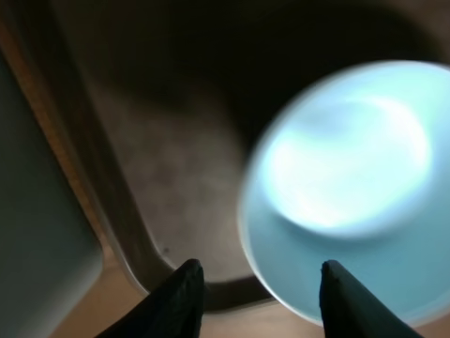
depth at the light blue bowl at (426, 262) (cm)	14.6
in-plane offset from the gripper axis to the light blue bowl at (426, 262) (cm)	right 8.2, down 3.2
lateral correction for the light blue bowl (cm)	right 8.2
